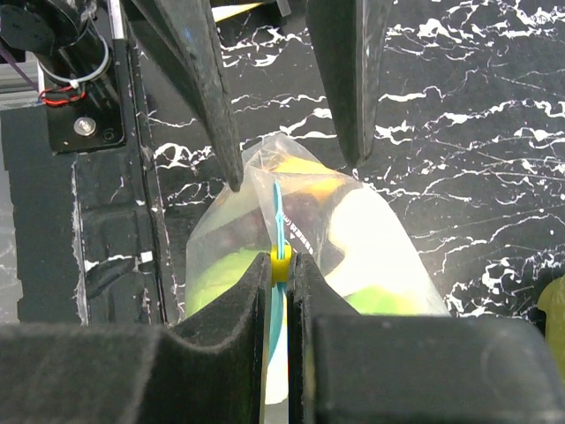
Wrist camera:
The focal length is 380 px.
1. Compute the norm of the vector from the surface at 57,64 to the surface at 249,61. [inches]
7.4 in
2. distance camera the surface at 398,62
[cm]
45.4 cm
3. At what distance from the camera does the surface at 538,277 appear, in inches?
15.7 in
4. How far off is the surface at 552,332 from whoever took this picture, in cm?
35.1 cm
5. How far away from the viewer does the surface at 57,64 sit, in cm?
36.6 cm
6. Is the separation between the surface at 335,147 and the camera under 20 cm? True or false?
False
